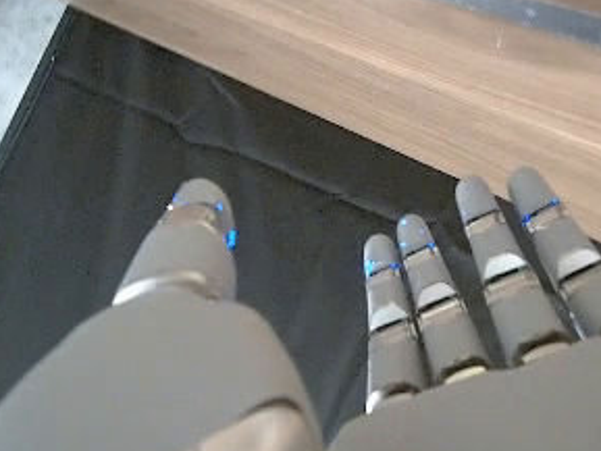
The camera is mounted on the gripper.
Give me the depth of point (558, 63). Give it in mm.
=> 238
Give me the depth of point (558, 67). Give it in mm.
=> 241
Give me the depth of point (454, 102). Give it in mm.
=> 344
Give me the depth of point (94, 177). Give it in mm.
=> 742
